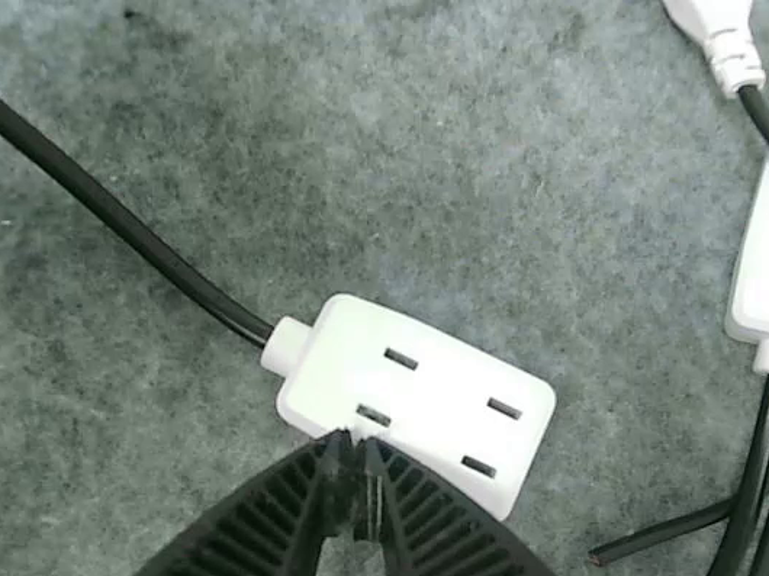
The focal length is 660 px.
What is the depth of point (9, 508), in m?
0.132
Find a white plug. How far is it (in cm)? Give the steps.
Location: (372, 370)
Edges: (270, 337), (534, 453)
Span in pixels = sqrt((534 - 270)**2 + (453 - 337)**2) = 288 px
Physical span ~ 5.9 cm
Depth = focal length * physical span / span in pixels = 660 * 5.9 / 288 = 13.5 cm
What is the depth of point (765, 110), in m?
0.152
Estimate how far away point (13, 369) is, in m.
0.135
